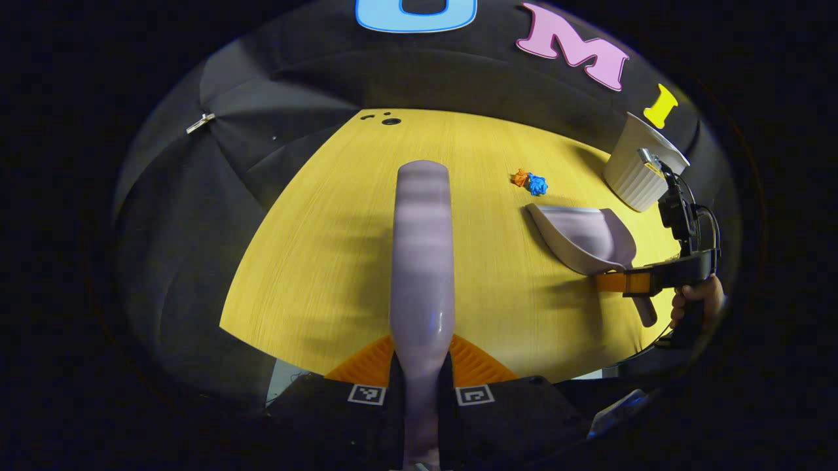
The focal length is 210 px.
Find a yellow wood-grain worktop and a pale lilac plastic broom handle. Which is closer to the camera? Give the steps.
Yellow wood-grain worktop: at (327, 261), depth ≈ 25.9 cm
Pale lilac plastic broom handle: at (422, 261), depth ≈ 11.0 cm
Depths: 11.0 < 25.9
Answer: pale lilac plastic broom handle
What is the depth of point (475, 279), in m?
0.251
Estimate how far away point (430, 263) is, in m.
0.110
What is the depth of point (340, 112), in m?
0.522
